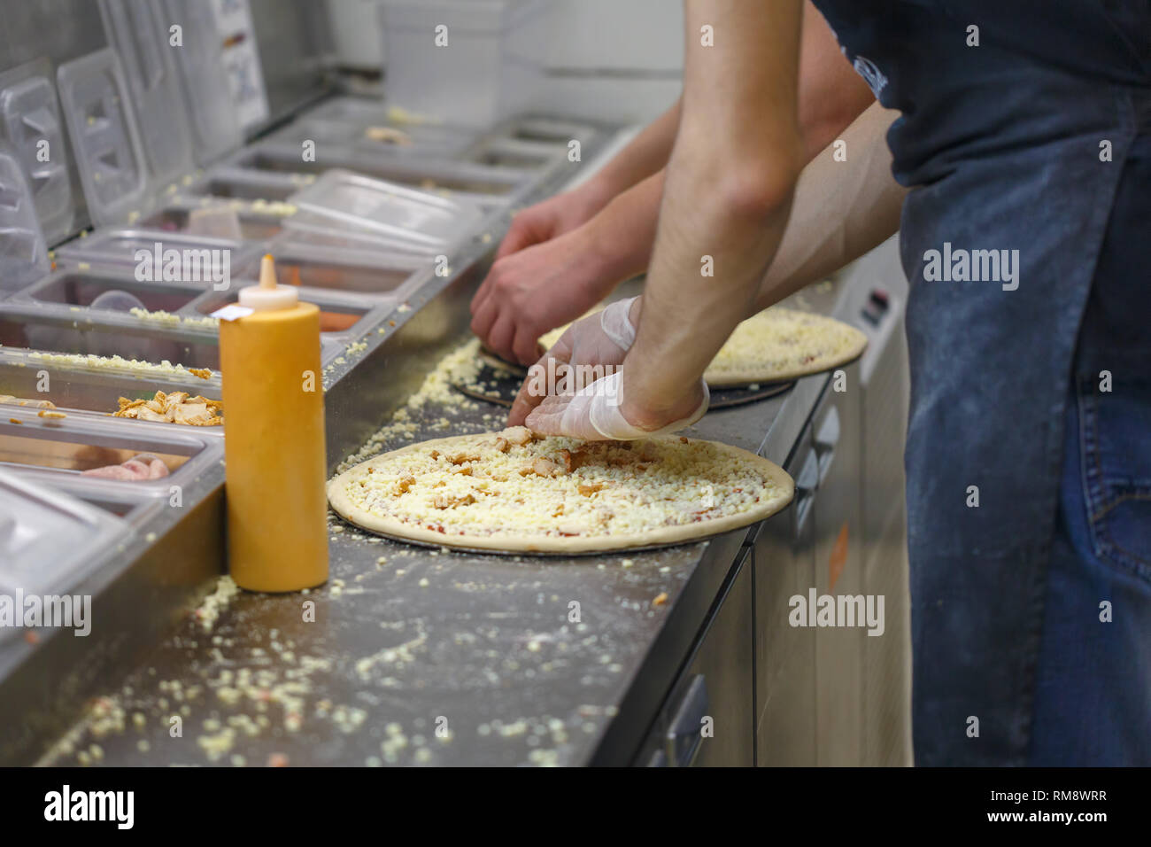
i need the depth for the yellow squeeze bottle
Somewhere near 1.30 m.
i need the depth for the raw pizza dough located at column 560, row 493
Somewhere near 1.46 m.
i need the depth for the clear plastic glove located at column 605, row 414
Somewhere near 1.45 m.
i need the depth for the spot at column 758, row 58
Somewhere near 1.23 m.
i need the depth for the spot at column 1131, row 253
Somewhere near 1.29 m.
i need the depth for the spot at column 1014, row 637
Somewhere near 1.34 m.
